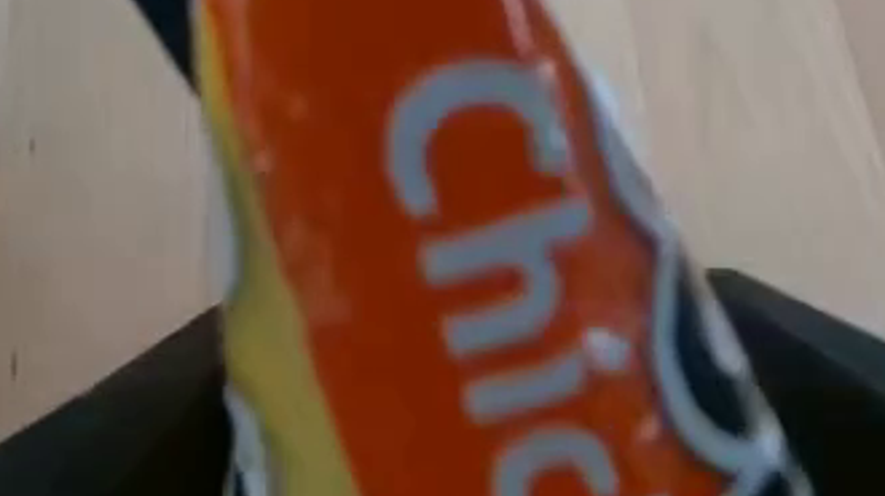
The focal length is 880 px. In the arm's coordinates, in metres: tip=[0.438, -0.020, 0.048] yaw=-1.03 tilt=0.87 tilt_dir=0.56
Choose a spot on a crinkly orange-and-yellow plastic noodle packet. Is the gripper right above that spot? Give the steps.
Crinkly orange-and-yellow plastic noodle packet: pixel (449, 237)
Going straight down, the gripper lands at: (458, 432)
Gap right in the picture ≈ -0.006 m
Gap up in the picture ≈ -0.013 m, after correcting for the viewing angle (in raw pixels, the point is above the landing spot)
Picture right, in the arm's axes = (cos(yaw), sin(yaw)) = (cos(-1.03), sin(-1.03)) = (0.515, -0.857)
Picture up, in the arm's axes = (-sin(yaw), cos(yaw)) = (0.857, 0.515)
Move = gap right × picture right + gap up × picture up = -0.006 × (0.515, -0.857) + (-0.013) × (0.857, 0.515) = (-0.014, -0.002) m
Target = tip + move = (0.438, -0.020) + (-0.014, -0.002) = (0.424, -0.022) m
Distance to move = √((-0.014)² + (-0.002)²) = 0.014 m
Lined up (within 0.02 m)? 0.014 < 0.02, so yes
